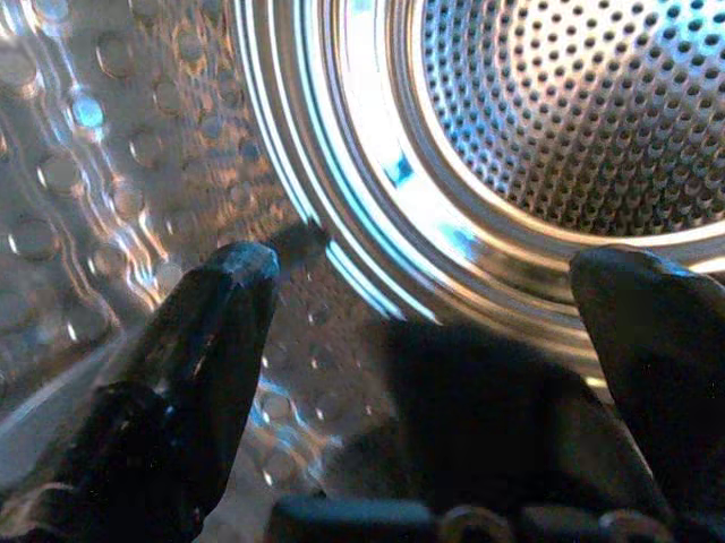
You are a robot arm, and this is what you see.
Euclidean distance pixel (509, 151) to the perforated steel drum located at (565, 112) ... 5.6cm.
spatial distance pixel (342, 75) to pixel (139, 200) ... 21.6cm.
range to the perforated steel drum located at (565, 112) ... 37.9cm.
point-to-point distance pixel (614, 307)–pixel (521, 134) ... 35.3cm.
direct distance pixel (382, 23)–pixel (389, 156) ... 11.6cm.
